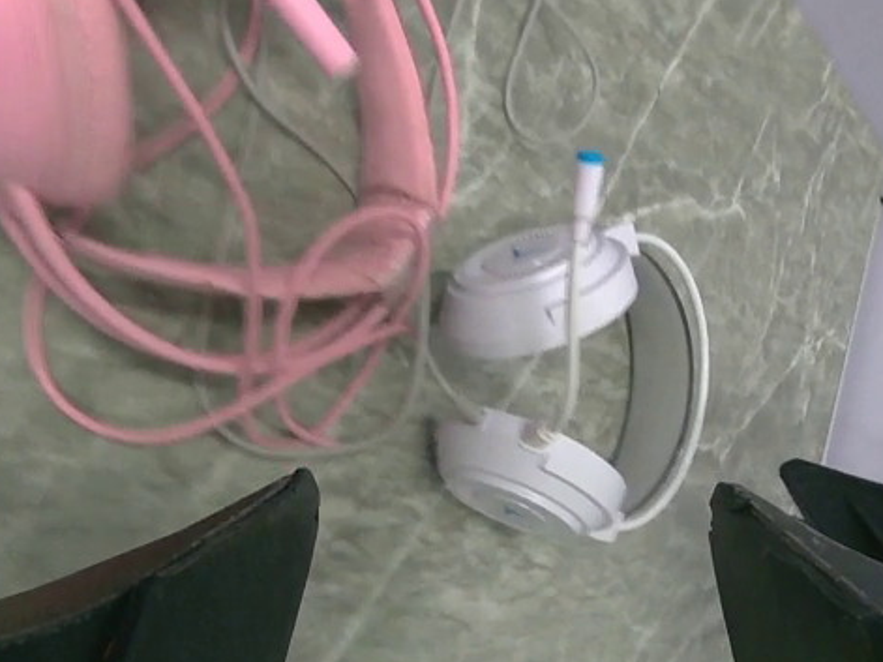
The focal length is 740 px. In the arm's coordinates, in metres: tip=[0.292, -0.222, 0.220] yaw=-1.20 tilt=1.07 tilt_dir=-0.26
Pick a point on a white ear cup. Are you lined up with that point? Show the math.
White ear cup: pixel (540, 484)
Where the gripper would land, going straight down: (144, 413)
Gap right in the image ≈ 0.133 m
Gap up in the image ≈ -0.033 m
Image right, in the arm's axes = (cos(yaw), sin(yaw)) = (cos(-1.20), sin(-1.20)) = (0.362, -0.932)
Image up, in the arm's axes = (-sin(yaw), cos(yaw)) = (0.932, 0.362)
Move = gap right × image right + gap up × image up = 0.133 × (0.362, -0.932) + (-0.033) × (0.932, 0.362) = (0.017, -0.136) m
New position = tip + move = (0.292, -0.222) + (0.017, -0.136) = (0.309, -0.358) m
Distance to move = √(0.017² + (-0.136)²) = 0.137 m
Lined up (within 0.02 m)? 0.137 ≥ 0.02, so no
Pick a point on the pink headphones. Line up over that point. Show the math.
Pink headphones: pixel (38, 83)
Where the gripper would land, going straight down: (144, 413)
Gap right in the image ≈ -0.053 m
Gap up in the image ≈ 0.093 m
Image right, in the arm's axes = (cos(yaw), sin(yaw)) = (cos(-1.20), sin(-1.20)) = (0.362, -0.932)
Image up, in the arm's axes = (-sin(yaw), cos(yaw)) = (0.932, 0.362)
Move = gap right × image right + gap up × image up = -0.053 × (0.362, -0.932) + 0.093 × (0.932, 0.362) = (0.067, 0.083) m
New position = tip + move = (0.292, -0.222) + (0.067, 0.083) = (0.359, -0.139) m
Distance to move = √(0.067² + 0.083²) = 0.107 m
Lined up already (within 0.02 m)? 0.107 ≥ 0.02, so no
